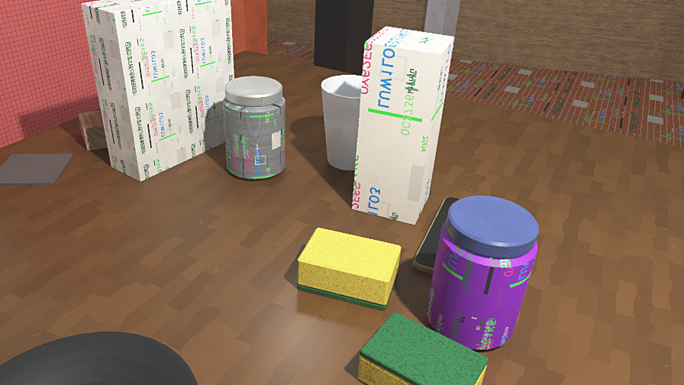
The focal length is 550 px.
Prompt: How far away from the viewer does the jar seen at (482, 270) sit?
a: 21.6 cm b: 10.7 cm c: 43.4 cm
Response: c

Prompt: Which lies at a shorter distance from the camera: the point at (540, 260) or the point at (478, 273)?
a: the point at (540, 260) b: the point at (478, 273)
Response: b

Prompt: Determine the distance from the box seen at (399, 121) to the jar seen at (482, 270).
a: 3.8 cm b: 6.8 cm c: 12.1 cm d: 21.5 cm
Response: d

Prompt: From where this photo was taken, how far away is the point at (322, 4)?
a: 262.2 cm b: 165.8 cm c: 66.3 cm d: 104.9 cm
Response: b

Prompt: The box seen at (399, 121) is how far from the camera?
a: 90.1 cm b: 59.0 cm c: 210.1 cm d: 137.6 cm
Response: b

